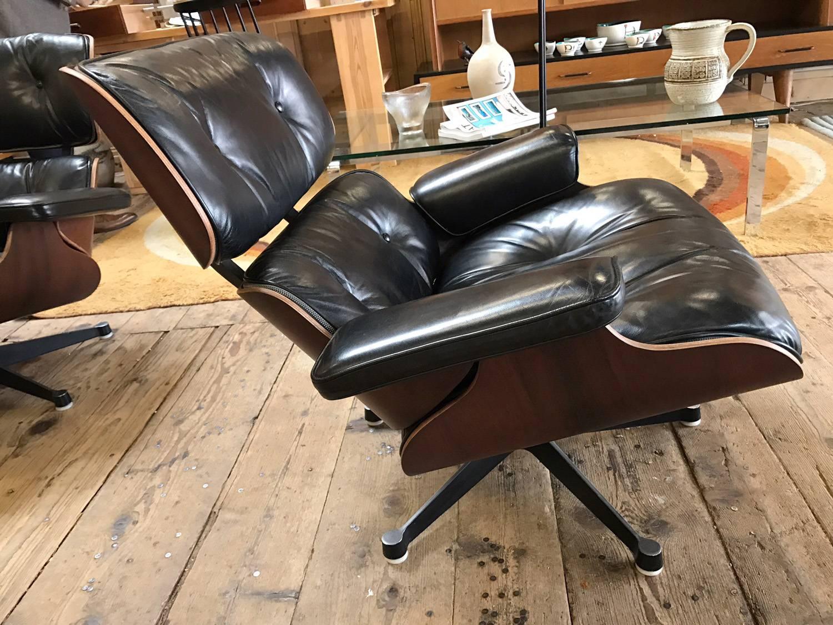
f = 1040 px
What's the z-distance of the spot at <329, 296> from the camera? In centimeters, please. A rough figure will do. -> roughly 154 cm
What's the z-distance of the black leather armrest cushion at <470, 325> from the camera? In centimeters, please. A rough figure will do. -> roughly 138 cm
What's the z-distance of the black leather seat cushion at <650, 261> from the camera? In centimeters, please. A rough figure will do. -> roughly 166 cm
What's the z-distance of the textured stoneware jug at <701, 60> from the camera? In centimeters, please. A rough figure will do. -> roughly 234 cm
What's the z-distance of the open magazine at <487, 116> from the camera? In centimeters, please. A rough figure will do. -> roughly 239 cm
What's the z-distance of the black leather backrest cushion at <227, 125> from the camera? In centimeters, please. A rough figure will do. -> roughly 158 cm
